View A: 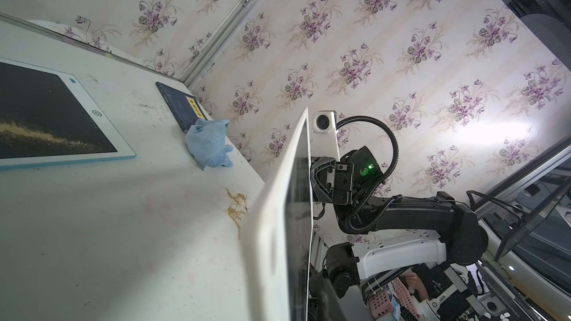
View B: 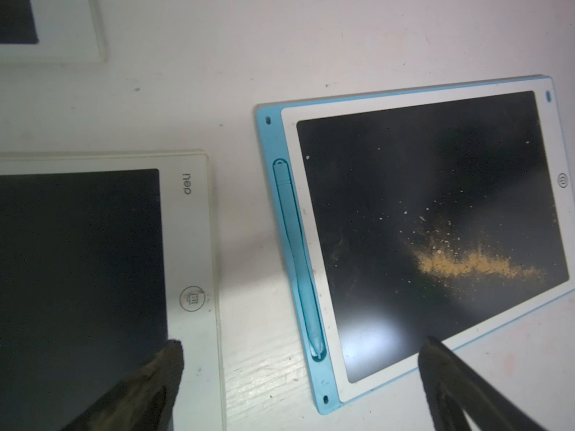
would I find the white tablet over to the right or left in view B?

right

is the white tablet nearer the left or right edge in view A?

left

